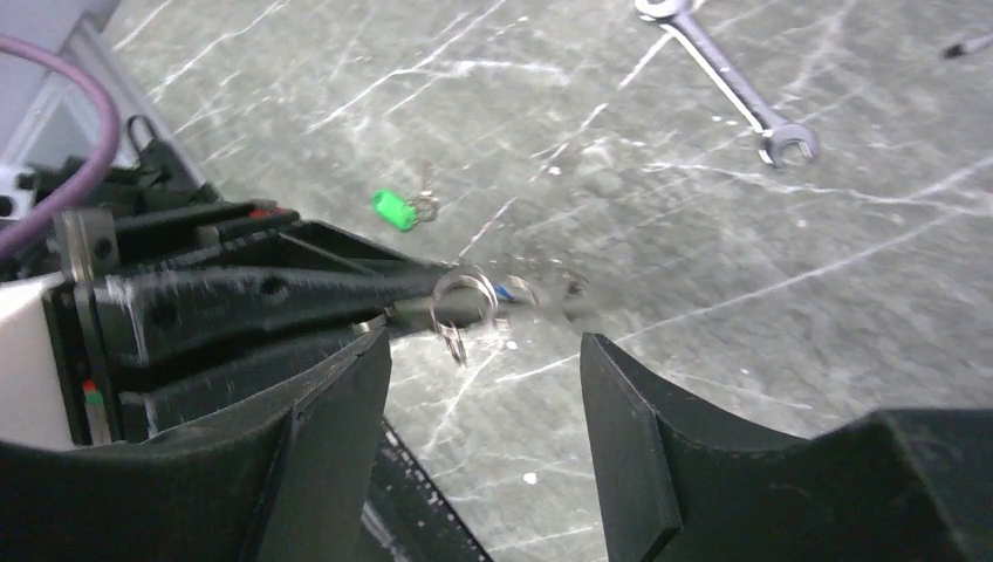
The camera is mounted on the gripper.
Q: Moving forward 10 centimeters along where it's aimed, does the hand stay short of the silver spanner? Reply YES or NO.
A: YES
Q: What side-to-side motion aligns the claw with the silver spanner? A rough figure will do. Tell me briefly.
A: Estimate: 19 centimeters to the right.
